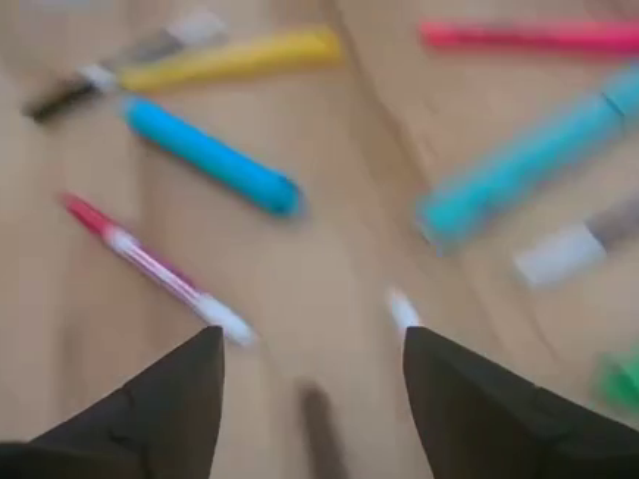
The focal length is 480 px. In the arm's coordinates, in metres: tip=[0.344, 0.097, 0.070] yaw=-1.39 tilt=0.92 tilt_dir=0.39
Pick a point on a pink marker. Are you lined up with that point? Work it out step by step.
Pink marker: at (103, 227)
Going straight down, the gripper lands at: (357, 422)
Offset right in the image ≈ -0.115 m
Offset up in the image ≈ 0.097 m
Image right, in the arm's axes = (cos(yaw), sin(yaw)) = (cos(-1.39), sin(-1.39)) = (0.180, -0.984)
Image up, in the arm's axes = (-sin(yaw), cos(yaw)) = (0.984, 0.180)
Move = offset right × image right + offset up × image up = -0.115 × (0.180, -0.984) + 0.097 × (0.984, 0.180) = (0.075, 0.131) m
New position = tip + move = (0.344, 0.097) + (0.075, 0.131) = (0.419, 0.228) m
Distance to move = √(0.075² + 0.131²) = 0.151 m
Lined up (within 0.02 m)? 0.151 ≥ 0.02, so no
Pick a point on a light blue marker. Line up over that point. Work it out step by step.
Light blue marker: at (494, 187)
Going straight down, the gripper lands at: (357, 422)
Offset right in the image ≈ 0.063 m
Offset up in the image ≈ 0.086 m
Image right, in the arm's axes = (cos(yaw), sin(yaw)) = (cos(-1.39), sin(-1.39)) = (0.180, -0.984)
Image up, in the arm's axes = (-sin(yaw), cos(yaw)) = (0.984, 0.180)
Move = offset right × image right + offset up × image up = 0.063 × (0.180, -0.984) + 0.086 × (0.984, 0.180) = (0.096, -0.047) m
New position = tip + move = (0.344, 0.097) + (0.096, -0.047) = (0.440, 0.050) m
Distance to move = √(0.096² + (-0.047)²) = 0.107 m
Lined up before the move (within 0.02 m)? 0.107 ≥ 0.02, so no
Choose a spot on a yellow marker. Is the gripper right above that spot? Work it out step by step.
Yellow marker: at (298, 49)
Going straight down, the gripper lands at: (357, 422)
Offset right in the image ≈ -0.014 m
Offset up in the image ≈ 0.202 m
Image right, in the arm's axes = (cos(yaw), sin(yaw)) = (cos(-1.39), sin(-1.39)) = (0.180, -0.984)
Image up, in the arm's axes = (-sin(yaw), cos(yaw)) = (0.984, 0.180)
Move = offset right × image right + offset up × image up = -0.014 × (0.180, -0.984) + 0.202 × (0.984, 0.180) = (0.196, 0.050) m
New position = tip + move = (0.344, 0.097) + (0.196, 0.050) = (0.540, 0.147) m
Distance to move = √(0.196² + 0.050²) = 0.202 m
Lined up (within 0.02 m)? 0.202 ≥ 0.02, so no
